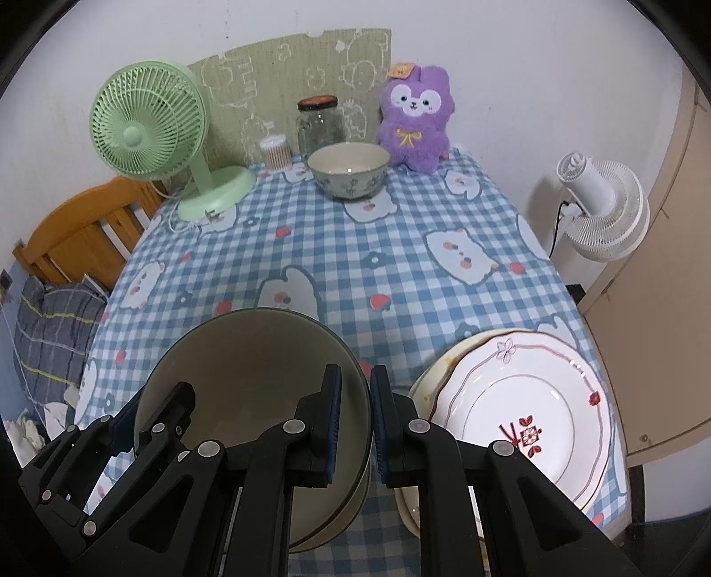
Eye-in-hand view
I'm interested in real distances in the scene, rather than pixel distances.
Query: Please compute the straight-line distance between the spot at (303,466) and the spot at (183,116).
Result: ~16.0 inches
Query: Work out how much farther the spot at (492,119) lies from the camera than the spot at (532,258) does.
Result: ~5.4 inches
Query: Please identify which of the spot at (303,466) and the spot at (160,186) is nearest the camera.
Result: the spot at (303,466)
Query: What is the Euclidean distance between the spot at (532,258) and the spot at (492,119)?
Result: ~15.3 inches
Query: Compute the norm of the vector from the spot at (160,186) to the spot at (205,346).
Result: ~24.0 inches
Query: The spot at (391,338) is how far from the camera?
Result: ~10.6 inches
